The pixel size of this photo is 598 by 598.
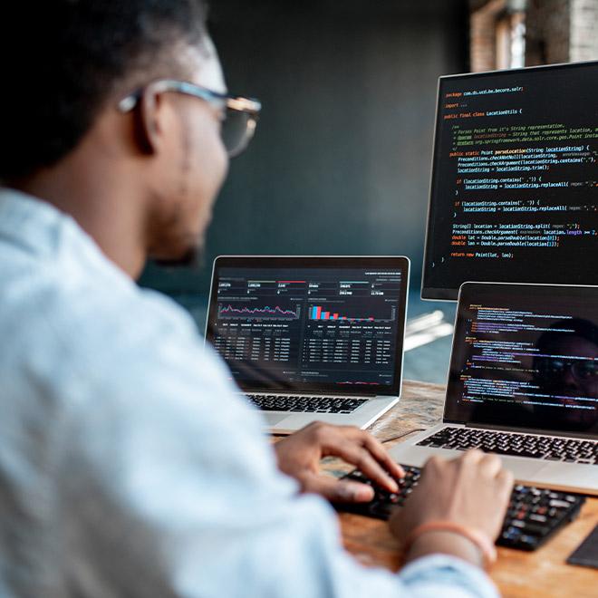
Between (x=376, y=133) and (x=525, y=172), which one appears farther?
(x=376, y=133)

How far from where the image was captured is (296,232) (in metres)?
9.03

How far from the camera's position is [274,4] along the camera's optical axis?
8625 mm

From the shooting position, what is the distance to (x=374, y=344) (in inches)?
61.9

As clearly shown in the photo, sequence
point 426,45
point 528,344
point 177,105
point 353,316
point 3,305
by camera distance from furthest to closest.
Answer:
point 426,45 → point 353,316 → point 528,344 → point 177,105 → point 3,305

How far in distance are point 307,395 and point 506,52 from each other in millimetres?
7557

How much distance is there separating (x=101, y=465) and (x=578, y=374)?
0.95 metres

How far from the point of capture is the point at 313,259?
1.64 meters

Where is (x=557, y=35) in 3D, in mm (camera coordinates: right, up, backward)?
(2020, 2055, -6105)

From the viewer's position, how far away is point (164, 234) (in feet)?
2.27

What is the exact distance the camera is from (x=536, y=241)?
1.40 m

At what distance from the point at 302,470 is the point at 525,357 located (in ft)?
1.50

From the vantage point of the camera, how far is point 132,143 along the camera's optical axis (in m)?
0.62

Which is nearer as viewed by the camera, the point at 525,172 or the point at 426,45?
the point at 525,172

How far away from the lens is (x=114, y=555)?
0.44 m

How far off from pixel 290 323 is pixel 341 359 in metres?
0.14

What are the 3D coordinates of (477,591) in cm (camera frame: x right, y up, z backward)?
(14, -24, -63)

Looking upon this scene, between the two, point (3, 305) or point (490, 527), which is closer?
point (3, 305)

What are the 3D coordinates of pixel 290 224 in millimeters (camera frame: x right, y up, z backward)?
(-99, 860, -9000)

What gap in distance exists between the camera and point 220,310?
5.62 ft

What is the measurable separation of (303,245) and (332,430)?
8015 mm

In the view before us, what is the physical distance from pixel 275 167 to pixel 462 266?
24.7ft

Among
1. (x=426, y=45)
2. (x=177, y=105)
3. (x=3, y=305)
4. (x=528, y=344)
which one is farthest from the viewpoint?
(x=426, y=45)
